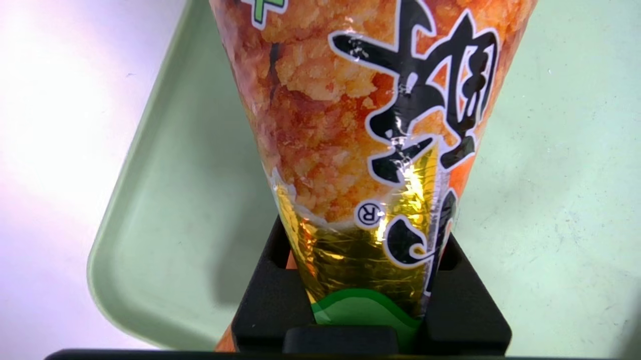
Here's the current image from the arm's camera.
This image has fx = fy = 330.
Looking at this photo, is pixel (378, 37) or pixel (179, 115) farther from where the picture was taken?
Answer:
Pixel (179, 115).
Could you estimate how far the bag located at (361, 124) is from the camera? (Unit: centimeters)
Answer:
The depth is 5.8 cm.
does pixel (22, 38) exceed 12 cm in distance from the camera
Answer:
yes
Which is further into the scene, pixel (472, 279) or pixel (122, 147)?
Answer:
That would be pixel (122, 147).
